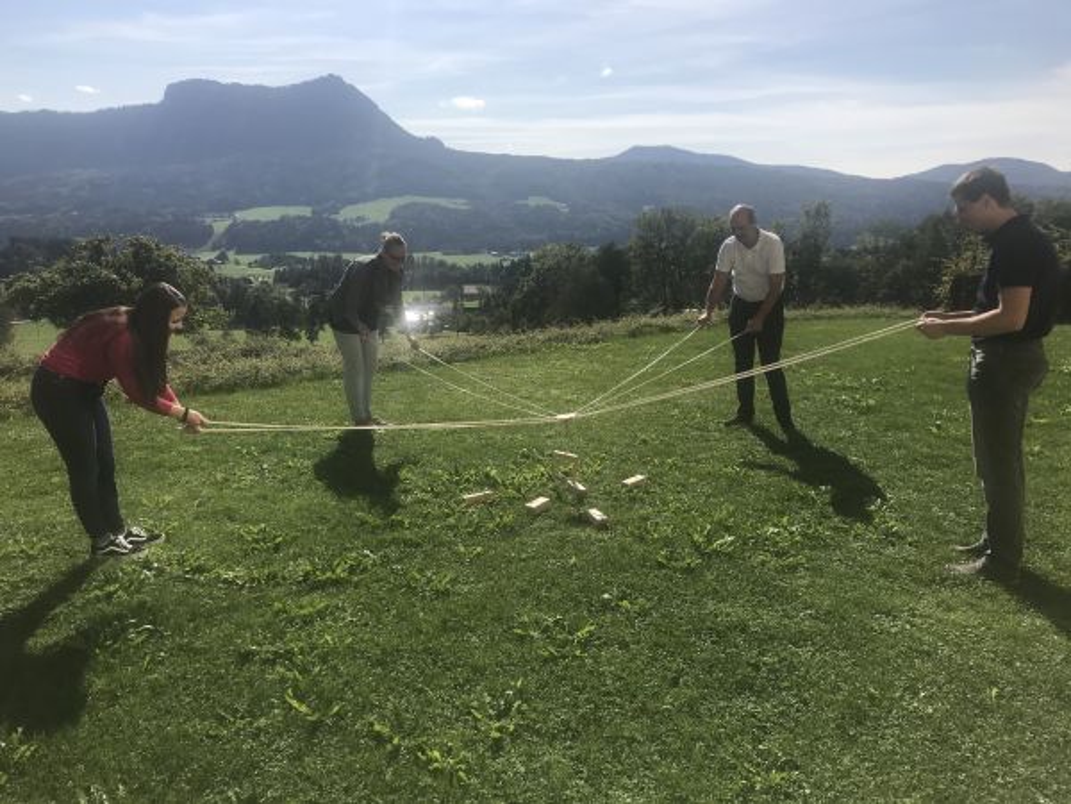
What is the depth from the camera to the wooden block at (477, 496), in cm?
741.8
